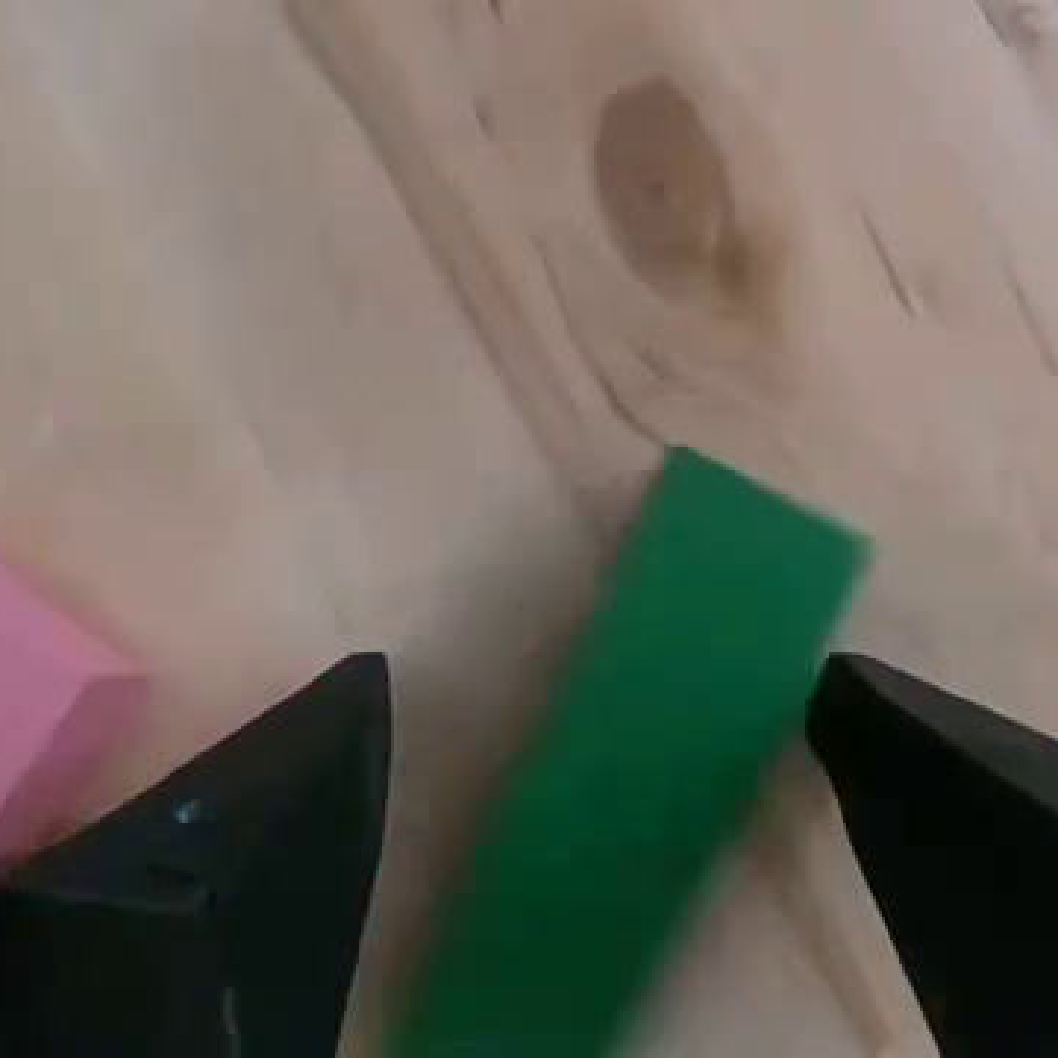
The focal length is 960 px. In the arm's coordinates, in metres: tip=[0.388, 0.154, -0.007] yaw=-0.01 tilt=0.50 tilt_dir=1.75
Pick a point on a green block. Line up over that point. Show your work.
Green block: at (689, 677)
Where the gripper would land: (634, 691)
Offset right in the picture ≈ 0.006 m
Offset up in the picture ≈ 0.001 m
Picture right, in the arm's axes = (cos(yaw), sin(yaw)) = (cos(-0.01), sin(-0.01)) = (1.000, -0.010)
Picture up, in the arm's axes = (-sin(yaw), cos(yaw)) = (0.010, 1.000)
Move = offset right × picture right + offset up × picture up = 0.006 × (1.000, -0.010) + 0.001 × (0.010, 1.000) = (0.006, 0.001) m
New position = tip + move = (0.388, 0.154) + (0.006, 0.001) = (0.394, 0.155) m
Length of the move = √(0.006² + 0.001²) = 0.006 m
Lined up before moving (within 0.02 m)? 0.006 < 0.02, so yes
